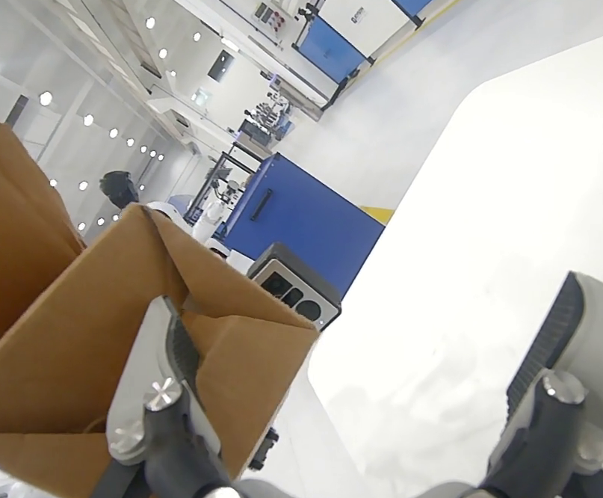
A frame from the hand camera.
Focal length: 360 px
How much further from the lens than the spot at (x=507, y=374) is the spot at (x=154, y=33)? Tell me briefly. Answer: Compared with the spot at (x=507, y=374), the spot at (x=154, y=33) is farther from the lens by 5.35m.
How much further from the lens than the spot at (x=278, y=215) is the spot at (x=444, y=60)? Tell me briefly. Answer: Compared with the spot at (x=278, y=215), the spot at (x=444, y=60) is farther from the lens by 1.43m.
How much further from the lens than the spot at (x=456, y=286) is the spot at (x=311, y=489)? Tell me briefly. Answer: Compared with the spot at (x=456, y=286), the spot at (x=311, y=489) is farther from the lens by 1.15m.
depth of the spot at (x=259, y=51)
Tell me briefly. Answer: In camera coordinates, the spot at (x=259, y=51) has a depth of 4.73m.
How far do you reckon the spot at (x=311, y=489) is from the spot at (x=278, y=215)? Tell me briefly. Answer: The distance of the spot at (x=311, y=489) from the spot at (x=278, y=215) is about 1.22m.
